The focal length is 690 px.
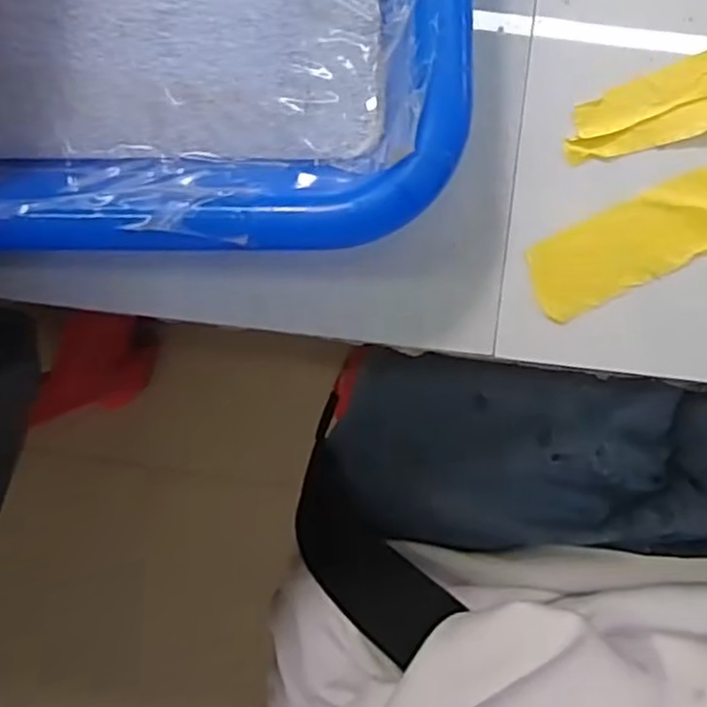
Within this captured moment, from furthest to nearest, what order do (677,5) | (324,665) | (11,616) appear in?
(11,616), (324,665), (677,5)

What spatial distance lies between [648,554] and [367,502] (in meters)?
0.126

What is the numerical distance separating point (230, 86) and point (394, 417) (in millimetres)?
209

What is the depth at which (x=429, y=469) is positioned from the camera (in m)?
0.323

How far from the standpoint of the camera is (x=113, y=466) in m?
1.018

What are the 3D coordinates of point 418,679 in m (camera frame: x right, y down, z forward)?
(0.025, 0.109, 0.270)

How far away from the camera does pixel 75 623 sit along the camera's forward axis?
101.3cm

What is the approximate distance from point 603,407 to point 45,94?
0.235 meters

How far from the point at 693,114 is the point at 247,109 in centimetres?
10.4

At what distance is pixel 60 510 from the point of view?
0.986m

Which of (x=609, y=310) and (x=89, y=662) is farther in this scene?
(x=89, y=662)

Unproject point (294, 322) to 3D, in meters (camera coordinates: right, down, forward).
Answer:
(-0.013, -0.009, 0.173)

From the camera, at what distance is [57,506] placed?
38.63 inches

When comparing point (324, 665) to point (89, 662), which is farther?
point (89, 662)

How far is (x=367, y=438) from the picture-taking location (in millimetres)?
350

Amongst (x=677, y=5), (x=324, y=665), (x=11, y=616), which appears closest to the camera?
(x=677, y=5)

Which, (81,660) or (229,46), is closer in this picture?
(229,46)

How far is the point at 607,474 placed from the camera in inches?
11.73

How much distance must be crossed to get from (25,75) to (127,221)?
1.93 inches

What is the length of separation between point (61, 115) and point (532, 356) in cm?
12.4

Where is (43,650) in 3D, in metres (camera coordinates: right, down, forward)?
(-0.366, 0.339, 0.997)

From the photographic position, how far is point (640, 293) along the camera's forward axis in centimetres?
16.1

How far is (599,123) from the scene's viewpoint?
15.0 centimetres
